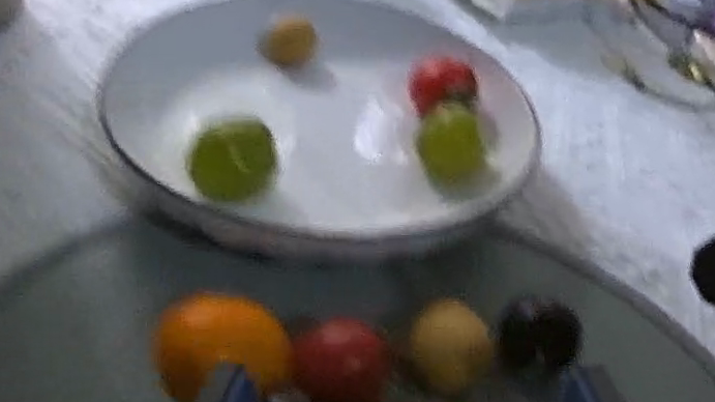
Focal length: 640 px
1. With the yellow-green fruit near [452, 348] as the fixed target, is the white plate near [355, 194] moved down or up in the image?
down
2. Is the yellow-green fruit near [452, 348] too wide for a parallel gripper with a 4.8 cm stroke?
nope
